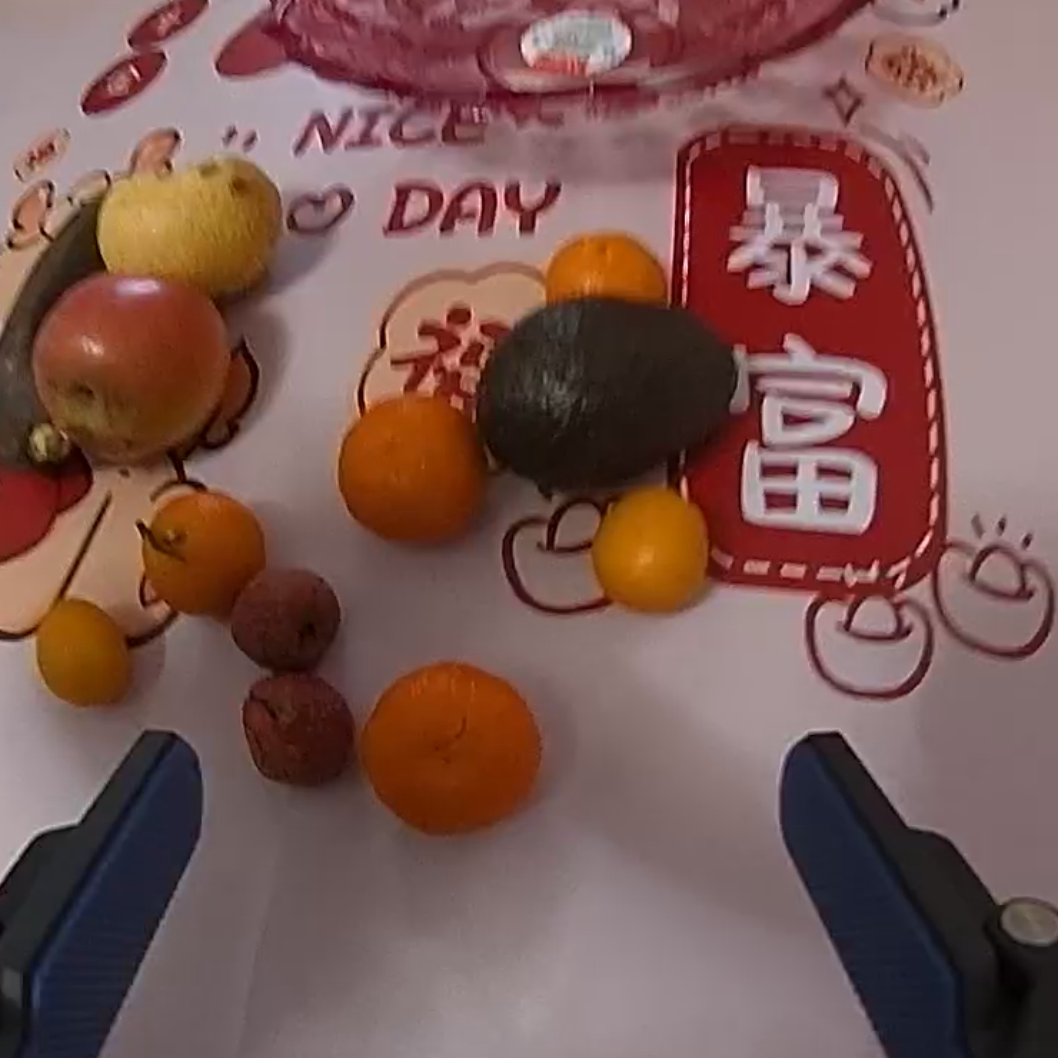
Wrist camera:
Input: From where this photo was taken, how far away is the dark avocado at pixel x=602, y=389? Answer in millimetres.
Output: 233 millimetres, roughly.
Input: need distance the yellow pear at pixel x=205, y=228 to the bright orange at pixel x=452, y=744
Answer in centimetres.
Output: roughly 20.2 centimetres
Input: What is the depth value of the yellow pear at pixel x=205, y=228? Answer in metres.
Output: The depth is 0.292 metres.
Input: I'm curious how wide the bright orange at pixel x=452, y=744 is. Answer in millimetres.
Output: Looks like 44 millimetres.
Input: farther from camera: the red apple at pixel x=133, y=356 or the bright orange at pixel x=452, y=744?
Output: It's the red apple.
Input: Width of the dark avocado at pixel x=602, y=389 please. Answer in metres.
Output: That'd be about 0.075 metres.
